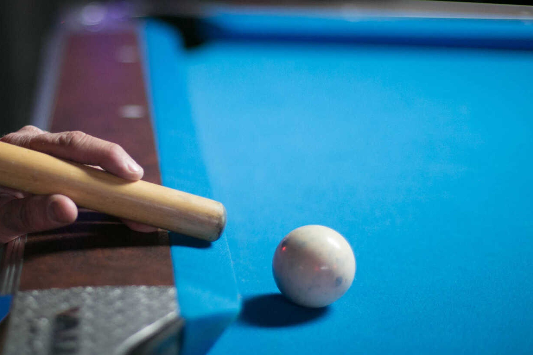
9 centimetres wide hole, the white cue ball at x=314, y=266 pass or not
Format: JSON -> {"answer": true}
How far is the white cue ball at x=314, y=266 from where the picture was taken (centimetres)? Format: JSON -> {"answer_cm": 64.4}
